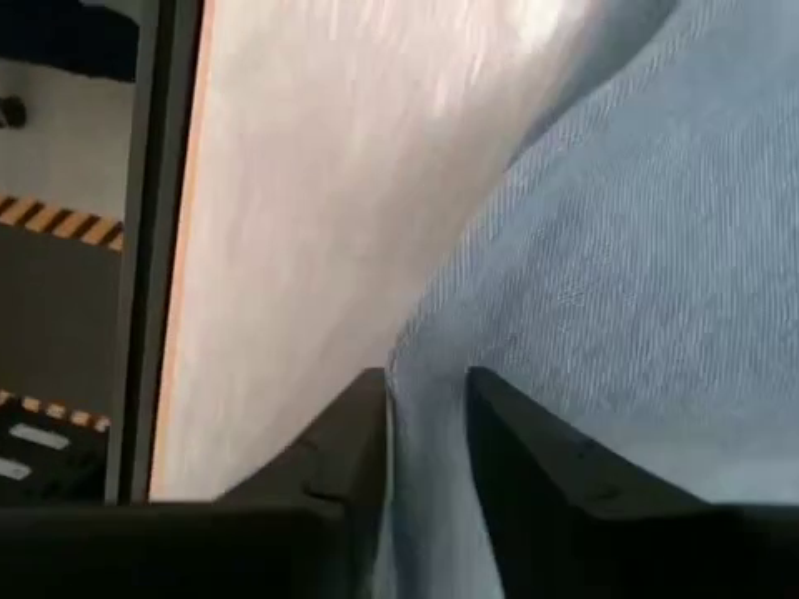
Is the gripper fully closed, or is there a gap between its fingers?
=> The gripper is partly open, with a gap between its two fingers.
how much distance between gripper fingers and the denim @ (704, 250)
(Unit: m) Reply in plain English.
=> About 0.078 metres from the denim @ (704, 250).
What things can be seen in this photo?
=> Blue fabric, dark gripper fingers, a pale tabletop, striped tape
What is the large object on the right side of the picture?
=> It is a piece of blue cloth.
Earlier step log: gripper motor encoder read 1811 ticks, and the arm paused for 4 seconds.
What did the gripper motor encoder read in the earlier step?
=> The gripper motor encoder read 1811 ticks.
